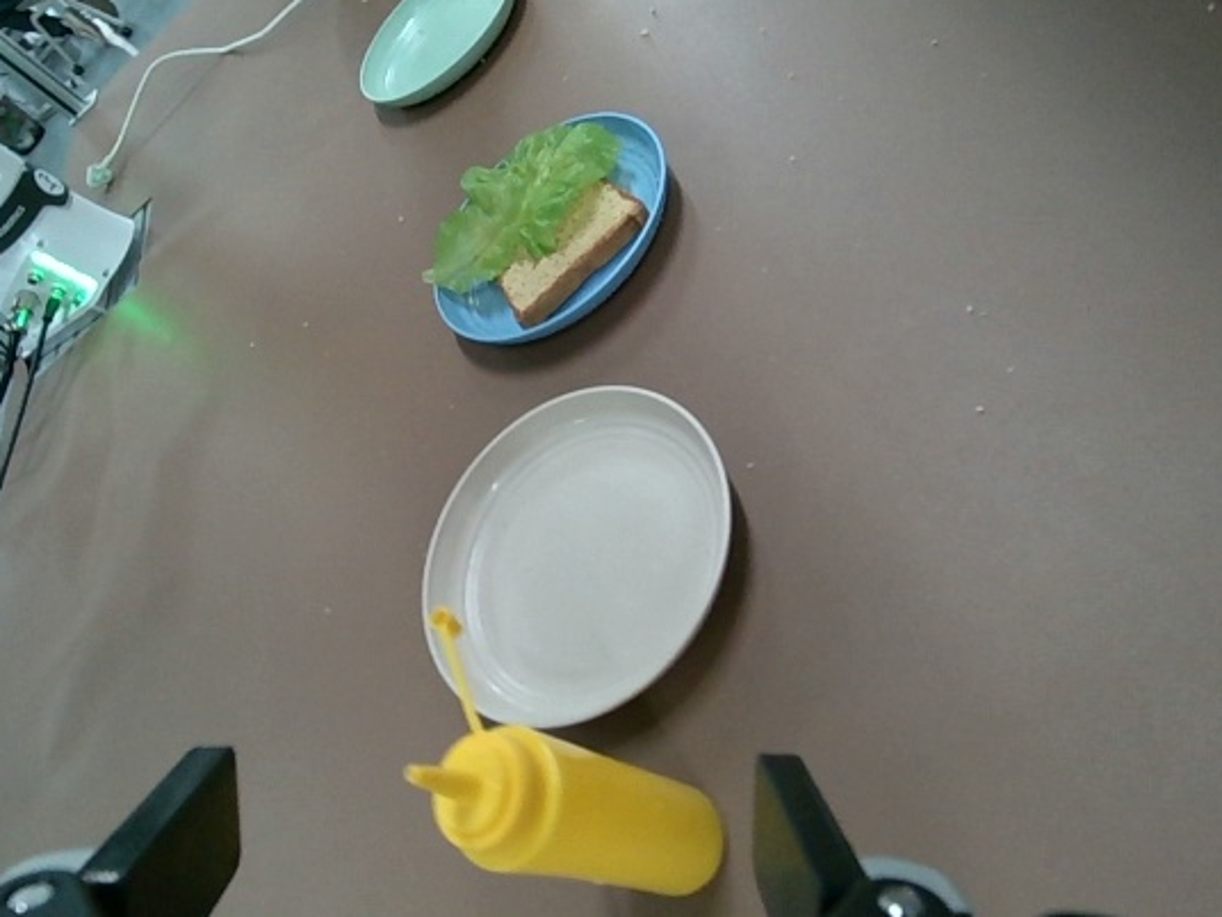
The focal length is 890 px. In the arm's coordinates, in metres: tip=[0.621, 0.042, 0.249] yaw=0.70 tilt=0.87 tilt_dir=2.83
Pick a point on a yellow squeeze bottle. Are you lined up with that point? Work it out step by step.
Yellow squeeze bottle: at (527, 801)
Where the gripper would land if it went straight down: (882, 899)
Offset right in the picture ≈ -0.070 m
Offset up in the picture ≈ 0.022 m
Picture right, in the arm's axes = (cos(yaw), sin(yaw)) = (cos(0.70), sin(0.70)) = (0.765, 0.644)
Picture up, in the arm's axes = (-sin(yaw), cos(yaw)) = (-0.644, 0.765)
Move = offset right × picture right + offset up × picture up = -0.070 × (0.765, 0.644) + 0.022 × (-0.644, 0.765) = (-0.068, -0.028) m
Goal = tip + move = (0.621, 0.042) + (-0.068, -0.028) = (0.553, 0.014) m
Length of the move = √((-0.068)² + (-0.028)²) = 0.074 m
Lined up (within 0.02 m)? 0.074 ≥ 0.02, so no
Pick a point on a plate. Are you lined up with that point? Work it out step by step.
Plate: at (580, 548)
Where the gripper would land if it went straight down: (882, 899)
Offset right in the picture ≈ -0.130 m
Offset up in the picture ≈ 0.190 m
Picture right, in the arm's axes = (cos(yaw), sin(yaw)) = (cos(0.70), sin(0.70)) = (0.765, 0.644)
Picture up, in the arm's axes = (-sin(yaw), cos(yaw)) = (-0.644, 0.765)
Move = offset right × picture right + offset up × picture up = -0.130 × (0.765, 0.644) + 0.190 × (-0.644, 0.765) = (-0.222, 0.062) m
Goal = tip + move = (0.621, 0.042) + (-0.222, 0.062) = (0.399, 0.104) m
Length of the move = √((-0.222)² + 0.062²) = 0.230 m
Lined up (within 0.02 m)? 0.230 ≥ 0.02, so no
